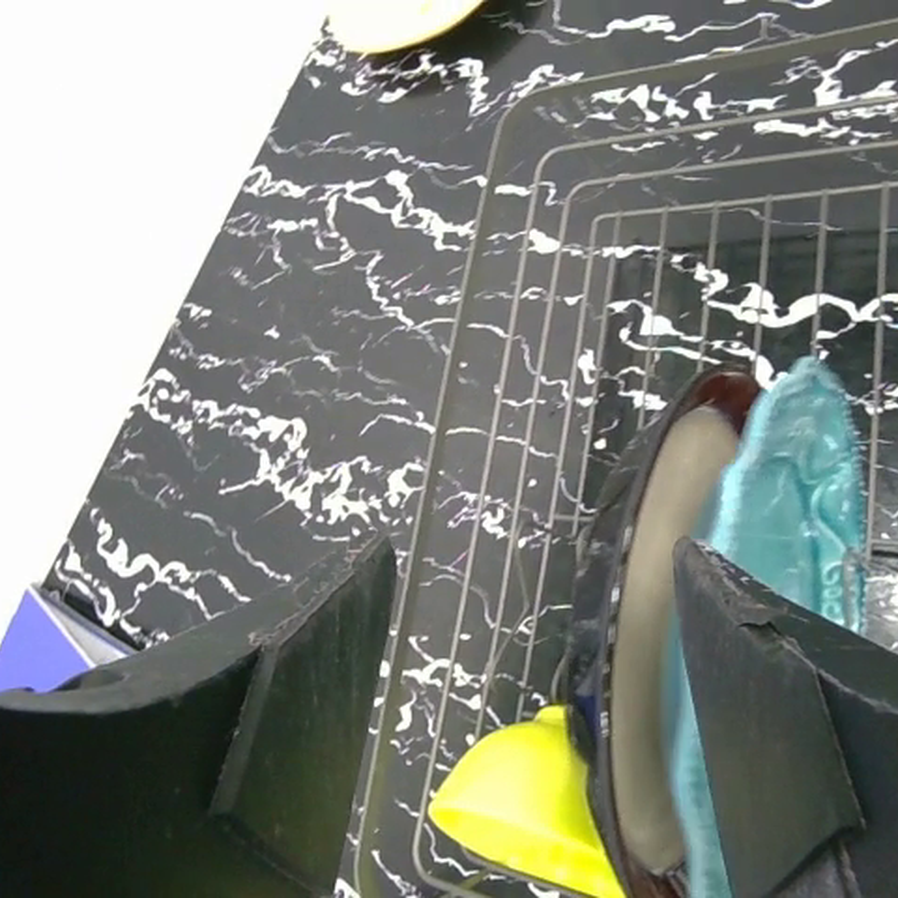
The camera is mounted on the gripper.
How far do I shift left or right to line up with the yellow bowl at (x=513, y=805)? I need it in mm. Roughly is fine. Number only. Use signs: + is right. Answer: -10
